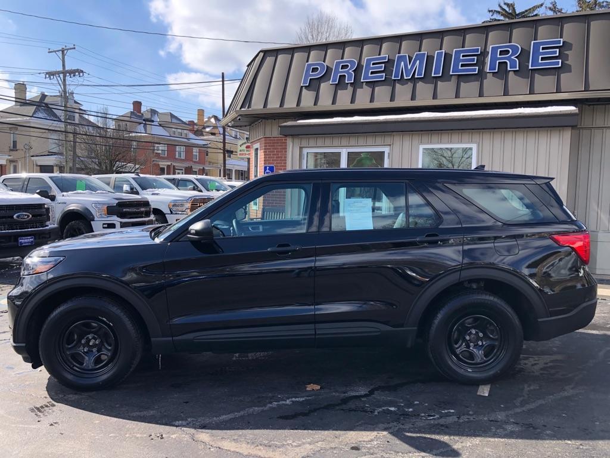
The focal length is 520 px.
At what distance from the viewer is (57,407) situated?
3.89m

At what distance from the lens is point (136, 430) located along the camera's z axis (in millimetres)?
3516

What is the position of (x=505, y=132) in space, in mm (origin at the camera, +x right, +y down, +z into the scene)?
(3388, -1626, 8719)

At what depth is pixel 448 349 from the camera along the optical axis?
13.9 feet

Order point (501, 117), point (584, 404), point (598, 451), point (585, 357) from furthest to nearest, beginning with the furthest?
point (501, 117) > point (585, 357) > point (584, 404) > point (598, 451)

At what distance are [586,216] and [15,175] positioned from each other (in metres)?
12.2

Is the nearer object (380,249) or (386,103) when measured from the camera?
(380,249)

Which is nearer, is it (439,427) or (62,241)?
(439,427)

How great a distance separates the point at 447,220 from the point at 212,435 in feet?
7.90

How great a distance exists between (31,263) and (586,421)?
14.2 feet

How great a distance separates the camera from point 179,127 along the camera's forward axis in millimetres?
57562

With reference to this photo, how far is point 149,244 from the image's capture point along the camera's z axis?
13.4 ft

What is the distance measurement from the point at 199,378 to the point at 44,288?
1450 mm

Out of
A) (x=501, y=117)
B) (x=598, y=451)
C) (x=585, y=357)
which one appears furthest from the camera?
(x=501, y=117)

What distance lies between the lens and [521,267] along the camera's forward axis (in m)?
4.16

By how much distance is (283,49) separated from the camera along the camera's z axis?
35.0ft

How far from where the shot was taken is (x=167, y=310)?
13.1 ft

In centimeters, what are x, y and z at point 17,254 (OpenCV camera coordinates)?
(-512, 46, 920)

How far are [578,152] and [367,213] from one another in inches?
251

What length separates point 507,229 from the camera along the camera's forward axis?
4.21 m

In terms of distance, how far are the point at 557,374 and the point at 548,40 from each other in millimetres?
6185

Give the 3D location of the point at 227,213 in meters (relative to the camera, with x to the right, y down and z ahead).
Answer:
(-0.62, -0.12, 4.15)

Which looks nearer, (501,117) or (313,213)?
(313,213)
